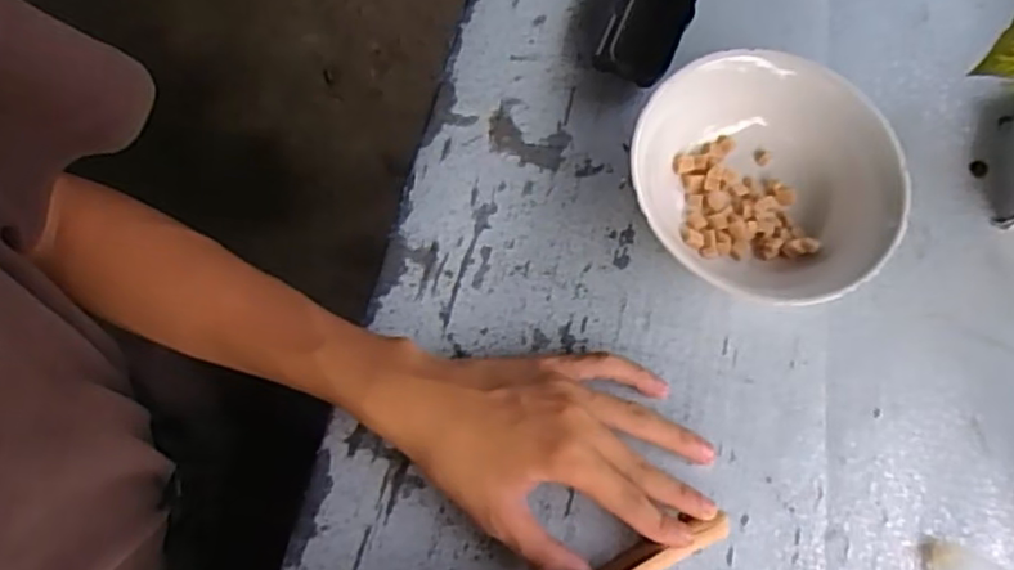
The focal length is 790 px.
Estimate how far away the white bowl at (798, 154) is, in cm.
46.8
